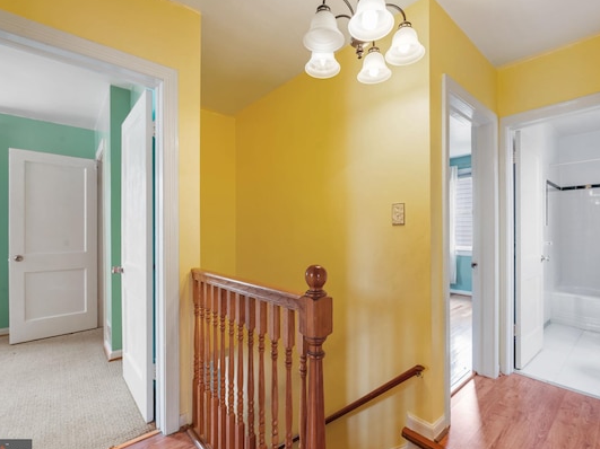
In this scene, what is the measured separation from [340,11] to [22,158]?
346 cm

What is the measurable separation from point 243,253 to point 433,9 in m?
2.70

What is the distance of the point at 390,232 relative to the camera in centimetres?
187

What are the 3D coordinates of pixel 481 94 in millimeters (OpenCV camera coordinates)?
(1338, -957, 2140)

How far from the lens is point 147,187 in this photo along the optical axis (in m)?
1.80

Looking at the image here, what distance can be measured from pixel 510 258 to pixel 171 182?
252cm

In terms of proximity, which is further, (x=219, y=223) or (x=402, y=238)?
(x=219, y=223)

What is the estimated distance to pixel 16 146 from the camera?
3637 mm

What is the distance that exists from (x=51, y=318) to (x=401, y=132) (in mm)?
3958

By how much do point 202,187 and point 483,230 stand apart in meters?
2.77

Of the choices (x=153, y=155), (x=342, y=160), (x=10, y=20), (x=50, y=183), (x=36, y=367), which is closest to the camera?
(x=10, y=20)

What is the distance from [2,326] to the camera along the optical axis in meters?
3.54

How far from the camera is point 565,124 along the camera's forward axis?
3.46 meters

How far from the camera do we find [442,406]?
1688mm

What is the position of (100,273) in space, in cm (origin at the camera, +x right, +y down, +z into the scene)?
(-241, 59, 379)

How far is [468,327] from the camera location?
3.71 m

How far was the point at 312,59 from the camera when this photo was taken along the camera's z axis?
1395 mm

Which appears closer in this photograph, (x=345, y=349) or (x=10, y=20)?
(x=10, y=20)

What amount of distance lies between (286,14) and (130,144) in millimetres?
1365

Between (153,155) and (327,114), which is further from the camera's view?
(327,114)

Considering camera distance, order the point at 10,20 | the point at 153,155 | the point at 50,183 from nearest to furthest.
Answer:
the point at 10,20
the point at 153,155
the point at 50,183

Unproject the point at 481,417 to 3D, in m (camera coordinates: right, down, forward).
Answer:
(1.13, 1.20, 1.81)

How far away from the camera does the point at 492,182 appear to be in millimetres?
2264
